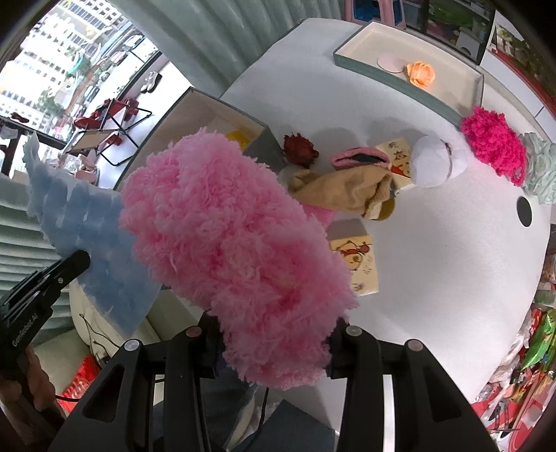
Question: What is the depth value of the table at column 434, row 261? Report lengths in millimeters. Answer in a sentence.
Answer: From where the picture was taken, the table at column 434, row 261 is about 228 millimeters away.

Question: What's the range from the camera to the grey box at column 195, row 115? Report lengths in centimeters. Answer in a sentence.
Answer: The camera is separated from the grey box at column 195, row 115 by 33.2 centimeters.

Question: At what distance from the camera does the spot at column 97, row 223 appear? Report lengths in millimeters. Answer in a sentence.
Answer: The spot at column 97, row 223 has a depth from the camera of 130 millimeters.

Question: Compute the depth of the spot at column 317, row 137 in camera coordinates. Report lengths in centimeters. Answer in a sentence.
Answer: The distance between the lens and the spot at column 317, row 137 is 30.2 centimeters.

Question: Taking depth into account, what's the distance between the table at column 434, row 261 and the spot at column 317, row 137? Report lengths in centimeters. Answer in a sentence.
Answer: The spot at column 317, row 137 lies at a distance from the table at column 434, row 261 of about 25.1 centimeters.

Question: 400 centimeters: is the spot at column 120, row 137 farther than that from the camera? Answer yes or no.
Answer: No.

